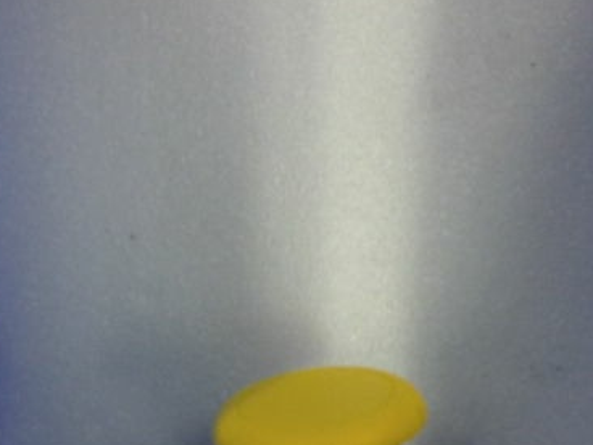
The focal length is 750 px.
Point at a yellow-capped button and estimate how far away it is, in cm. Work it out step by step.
Position in the image: (311, 423)
Edges: (216, 424), (422, 424)
Apparent span = 422 - 216 = 206 px
Real span ≈ 4.0 cm
Depth = focal length × real span / apparent span = 750 × 4.0 / 206 = 14.6 cm
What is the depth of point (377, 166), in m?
0.165
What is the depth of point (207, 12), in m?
0.159
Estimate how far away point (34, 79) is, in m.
0.160
